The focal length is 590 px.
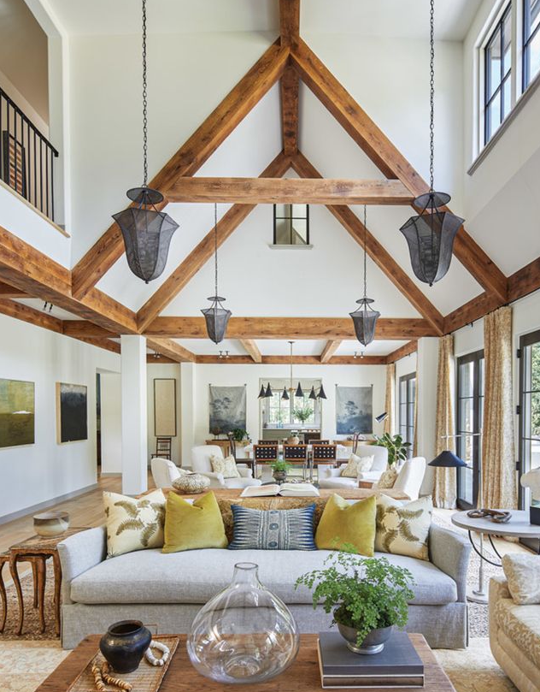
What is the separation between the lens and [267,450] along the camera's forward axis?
9.55 m

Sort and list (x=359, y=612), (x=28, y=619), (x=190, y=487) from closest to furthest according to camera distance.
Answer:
1. (x=359, y=612)
2. (x=28, y=619)
3. (x=190, y=487)

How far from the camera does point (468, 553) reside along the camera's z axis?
3.54m

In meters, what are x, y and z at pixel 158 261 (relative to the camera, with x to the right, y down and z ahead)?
(-0.75, -0.57, 3.97)

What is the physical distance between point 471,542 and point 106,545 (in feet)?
7.78

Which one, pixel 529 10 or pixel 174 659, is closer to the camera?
pixel 174 659

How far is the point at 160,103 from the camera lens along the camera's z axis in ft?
18.7

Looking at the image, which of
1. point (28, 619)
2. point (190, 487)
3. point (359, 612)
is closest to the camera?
point (359, 612)

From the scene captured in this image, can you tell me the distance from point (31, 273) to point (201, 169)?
2.63 m

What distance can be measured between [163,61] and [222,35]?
0.63 metres

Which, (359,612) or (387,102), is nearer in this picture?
(359,612)

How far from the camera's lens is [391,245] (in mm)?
8116

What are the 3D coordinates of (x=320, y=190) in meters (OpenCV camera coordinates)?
(0.49, -1.49, 5.60)

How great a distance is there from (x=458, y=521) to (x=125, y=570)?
2197 millimetres

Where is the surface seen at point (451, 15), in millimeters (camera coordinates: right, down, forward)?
(1737, -3155, 5487)

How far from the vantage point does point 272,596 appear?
7.88 ft

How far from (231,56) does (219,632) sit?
513 cm

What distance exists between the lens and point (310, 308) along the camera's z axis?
927 cm

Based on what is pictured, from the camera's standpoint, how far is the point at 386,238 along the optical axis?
8076 millimetres

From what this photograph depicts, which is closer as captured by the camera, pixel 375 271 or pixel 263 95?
pixel 263 95

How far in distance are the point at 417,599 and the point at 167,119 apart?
15.5ft

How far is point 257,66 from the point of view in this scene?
222 inches

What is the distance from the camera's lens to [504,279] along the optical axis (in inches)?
245
